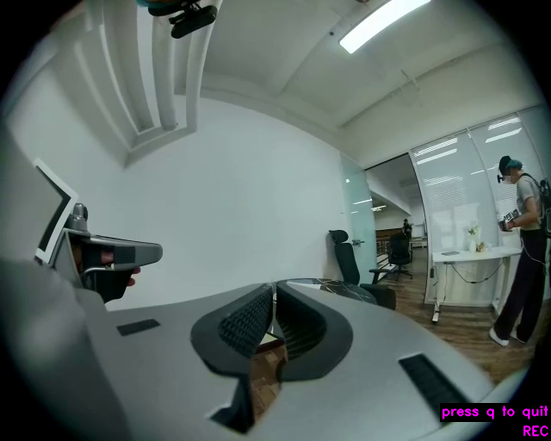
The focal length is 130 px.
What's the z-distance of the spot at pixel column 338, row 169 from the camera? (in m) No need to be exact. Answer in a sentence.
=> The depth is 1.9 m.
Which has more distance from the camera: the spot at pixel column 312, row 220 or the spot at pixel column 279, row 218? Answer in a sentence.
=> The more distant is the spot at pixel column 312, row 220.
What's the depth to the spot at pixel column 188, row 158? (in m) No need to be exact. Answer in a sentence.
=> The spot at pixel column 188, row 158 sits about 0.9 m away.
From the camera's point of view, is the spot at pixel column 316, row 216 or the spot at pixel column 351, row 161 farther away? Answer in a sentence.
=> The spot at pixel column 351, row 161, it's more distant.
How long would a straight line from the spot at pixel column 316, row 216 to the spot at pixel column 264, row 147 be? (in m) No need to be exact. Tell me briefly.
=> Somewhere around 0.9 m.
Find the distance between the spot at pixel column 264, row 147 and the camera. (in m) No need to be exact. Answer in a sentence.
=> The depth is 1.2 m.
